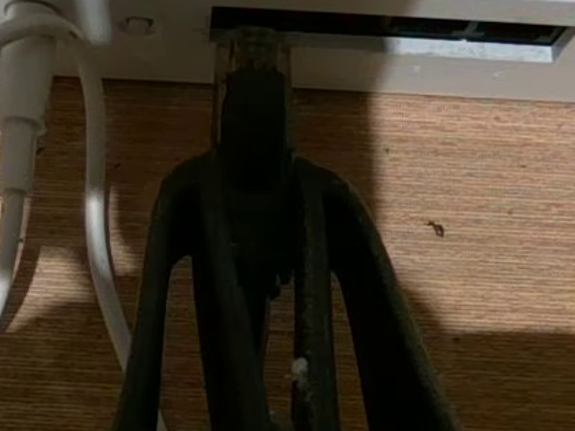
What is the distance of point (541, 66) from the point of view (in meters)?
0.154

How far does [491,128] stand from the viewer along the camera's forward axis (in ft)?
0.546

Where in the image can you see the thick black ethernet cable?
(249, 88)

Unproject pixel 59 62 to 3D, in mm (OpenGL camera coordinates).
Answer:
(-39, 26, -151)

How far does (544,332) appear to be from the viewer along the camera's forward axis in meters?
0.156

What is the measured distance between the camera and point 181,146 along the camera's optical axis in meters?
0.158

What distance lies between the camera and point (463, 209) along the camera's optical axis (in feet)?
0.530

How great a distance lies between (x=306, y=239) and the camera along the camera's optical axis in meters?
0.114

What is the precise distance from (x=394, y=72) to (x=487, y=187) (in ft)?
0.088

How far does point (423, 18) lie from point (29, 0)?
63 millimetres

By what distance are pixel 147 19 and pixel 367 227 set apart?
1.99 inches

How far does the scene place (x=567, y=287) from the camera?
159 mm

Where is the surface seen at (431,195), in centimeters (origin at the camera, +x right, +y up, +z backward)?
(2.5, 0.4, -16.1)

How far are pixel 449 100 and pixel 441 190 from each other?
0.017 m

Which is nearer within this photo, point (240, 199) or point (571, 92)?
point (240, 199)

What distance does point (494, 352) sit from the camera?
0.505ft
